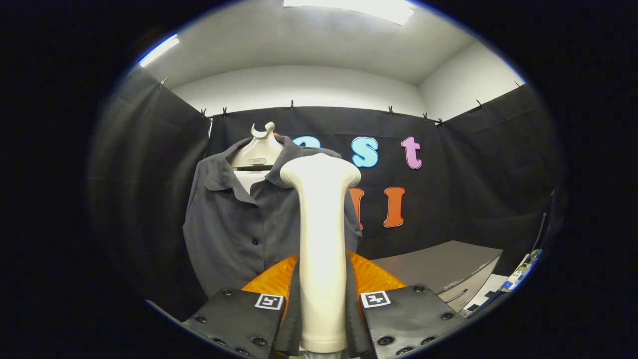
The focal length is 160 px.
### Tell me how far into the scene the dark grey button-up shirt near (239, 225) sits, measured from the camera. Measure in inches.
12.9 inches

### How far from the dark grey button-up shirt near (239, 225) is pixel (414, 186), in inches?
45.4 inches

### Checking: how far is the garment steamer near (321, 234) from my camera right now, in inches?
4.6 inches

